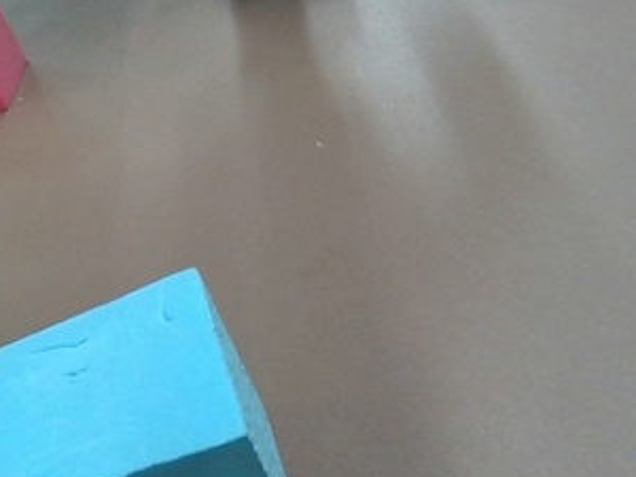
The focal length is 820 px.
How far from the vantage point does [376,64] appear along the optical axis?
0.38 metres

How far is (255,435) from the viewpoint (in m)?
0.17

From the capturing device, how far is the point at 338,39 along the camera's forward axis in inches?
16.04

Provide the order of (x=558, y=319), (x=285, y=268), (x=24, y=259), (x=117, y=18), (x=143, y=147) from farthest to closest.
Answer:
(x=117, y=18), (x=143, y=147), (x=24, y=259), (x=285, y=268), (x=558, y=319)

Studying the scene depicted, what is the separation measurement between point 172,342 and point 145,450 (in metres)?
0.03

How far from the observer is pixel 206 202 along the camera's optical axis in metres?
0.33

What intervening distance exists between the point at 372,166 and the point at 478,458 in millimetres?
139

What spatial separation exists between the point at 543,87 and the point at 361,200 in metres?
0.09

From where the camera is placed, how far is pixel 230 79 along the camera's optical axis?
0.41 m

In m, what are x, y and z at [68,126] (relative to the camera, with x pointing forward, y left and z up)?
(0.417, 0.127, 0.057)

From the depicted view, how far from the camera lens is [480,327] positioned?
0.25 metres

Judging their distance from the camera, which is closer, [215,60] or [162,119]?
[162,119]

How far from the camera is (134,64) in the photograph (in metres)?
0.45

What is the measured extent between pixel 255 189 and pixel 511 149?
0.10 m

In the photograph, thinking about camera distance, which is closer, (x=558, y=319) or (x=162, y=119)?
(x=558, y=319)

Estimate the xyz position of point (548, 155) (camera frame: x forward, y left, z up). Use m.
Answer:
(0.300, -0.080, 0.028)

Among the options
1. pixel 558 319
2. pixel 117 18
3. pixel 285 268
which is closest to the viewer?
pixel 558 319

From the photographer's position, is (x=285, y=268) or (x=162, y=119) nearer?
(x=285, y=268)

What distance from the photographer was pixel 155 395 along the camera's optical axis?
175 mm

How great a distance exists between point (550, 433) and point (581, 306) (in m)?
0.05

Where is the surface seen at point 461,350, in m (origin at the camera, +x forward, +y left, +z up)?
(0.242, -0.042, -0.033)

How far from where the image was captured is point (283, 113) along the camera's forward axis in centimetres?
37.0

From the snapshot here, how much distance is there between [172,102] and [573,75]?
18.3 cm
